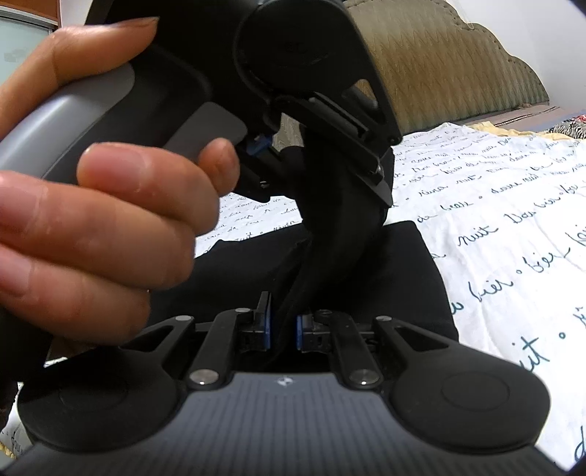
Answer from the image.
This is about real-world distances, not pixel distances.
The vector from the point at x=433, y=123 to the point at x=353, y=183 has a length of 133.8 cm.
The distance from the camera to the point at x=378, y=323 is 8.7 cm.
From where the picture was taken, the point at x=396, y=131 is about 11.6 cm away.
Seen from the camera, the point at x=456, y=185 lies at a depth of 31.5 cm.
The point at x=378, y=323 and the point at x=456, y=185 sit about 32.0 cm from each other.
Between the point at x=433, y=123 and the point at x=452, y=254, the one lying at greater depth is the point at x=433, y=123.
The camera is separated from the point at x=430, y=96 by 109.1 cm.
